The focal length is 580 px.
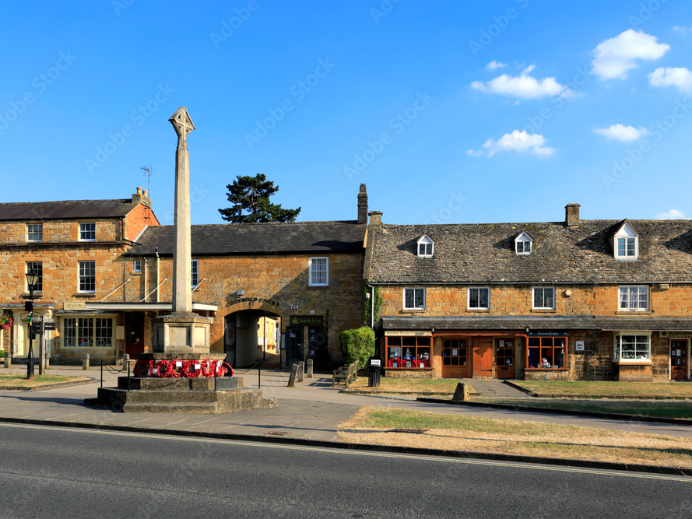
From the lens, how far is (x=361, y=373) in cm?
2947

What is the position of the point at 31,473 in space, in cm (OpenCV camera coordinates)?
(-427, 291, 775)

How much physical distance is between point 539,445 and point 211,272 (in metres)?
24.9

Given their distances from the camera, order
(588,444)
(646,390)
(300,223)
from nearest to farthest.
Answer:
(588,444), (646,390), (300,223)

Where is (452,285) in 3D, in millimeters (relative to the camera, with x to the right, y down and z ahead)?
(5576, 1346, 30288)

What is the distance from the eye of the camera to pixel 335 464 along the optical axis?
8733 mm

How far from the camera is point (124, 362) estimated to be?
1056 inches

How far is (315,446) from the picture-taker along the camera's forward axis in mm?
10304

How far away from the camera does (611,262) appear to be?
3072 centimetres

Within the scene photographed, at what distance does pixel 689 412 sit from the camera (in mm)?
15899

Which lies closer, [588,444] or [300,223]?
[588,444]

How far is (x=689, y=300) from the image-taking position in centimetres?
2927

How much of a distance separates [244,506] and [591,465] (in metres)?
5.50

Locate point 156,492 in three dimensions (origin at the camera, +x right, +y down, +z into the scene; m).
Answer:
(-2.29, 2.83, 6.94)

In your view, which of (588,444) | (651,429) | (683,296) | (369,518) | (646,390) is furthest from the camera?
(683,296)

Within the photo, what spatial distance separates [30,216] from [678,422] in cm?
3315

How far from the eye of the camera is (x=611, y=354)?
2883cm

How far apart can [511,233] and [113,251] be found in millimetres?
22784

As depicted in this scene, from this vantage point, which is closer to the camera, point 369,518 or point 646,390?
point 369,518

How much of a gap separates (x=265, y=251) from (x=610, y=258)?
18.6 metres

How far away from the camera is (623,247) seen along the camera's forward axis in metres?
31.1

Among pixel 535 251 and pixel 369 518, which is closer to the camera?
pixel 369 518

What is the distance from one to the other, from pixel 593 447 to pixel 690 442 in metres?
2.40
